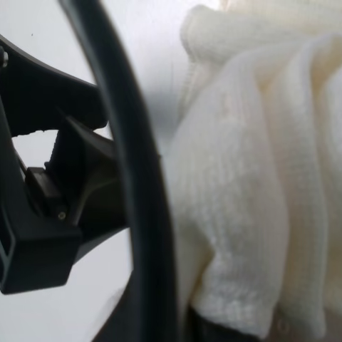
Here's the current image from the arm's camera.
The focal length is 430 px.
Query: how far away is the spot at pixel column 67, row 151 from the camera in this shot
Answer in inches. A rough figure will do. Say it as you would aloud.
Result: six inches
Query: What's the z-distance of the spot at pixel column 6, row 192 from the camera? Answer in inches. A rough figure will do. Say it as you would aloud.
Result: five inches
Query: How much distance separates the camera from the spot at pixel column 166, row 60? Answer in inches. A rough figure will do. Say it as you would aloud.
Result: eight inches
